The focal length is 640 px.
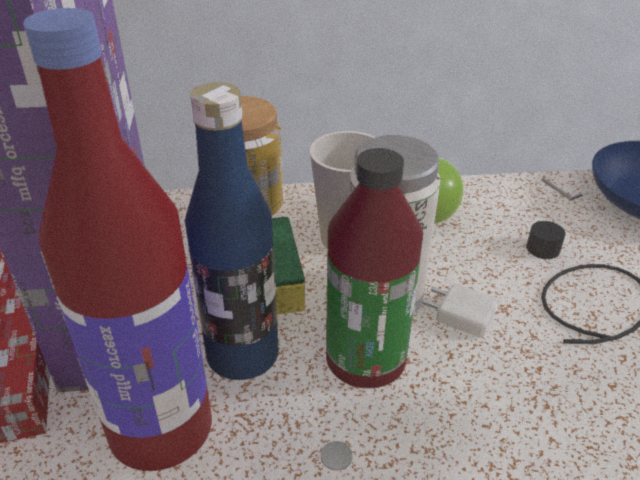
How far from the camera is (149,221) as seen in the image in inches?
13.32

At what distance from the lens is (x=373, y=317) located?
17.85 inches

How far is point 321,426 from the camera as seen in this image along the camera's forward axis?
47.5cm

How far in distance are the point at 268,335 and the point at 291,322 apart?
65 mm

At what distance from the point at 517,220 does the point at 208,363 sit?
1.167ft

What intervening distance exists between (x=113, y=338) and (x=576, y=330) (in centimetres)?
38.4

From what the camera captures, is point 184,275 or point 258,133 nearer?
point 184,275

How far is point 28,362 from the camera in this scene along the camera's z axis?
18.56 inches

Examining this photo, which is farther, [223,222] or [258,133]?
[258,133]

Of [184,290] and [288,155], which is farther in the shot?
[288,155]

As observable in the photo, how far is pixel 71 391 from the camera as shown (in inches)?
19.61

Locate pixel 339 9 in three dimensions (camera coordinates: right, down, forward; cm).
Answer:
(2.8, -32.6, 91.2)

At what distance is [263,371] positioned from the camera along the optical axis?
1.681 feet

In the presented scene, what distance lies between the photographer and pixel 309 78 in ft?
3.192

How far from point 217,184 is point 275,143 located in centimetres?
22.4

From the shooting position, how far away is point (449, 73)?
98.9 centimetres

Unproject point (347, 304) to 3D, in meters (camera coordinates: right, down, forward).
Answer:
(0.019, 0.045, 0.453)
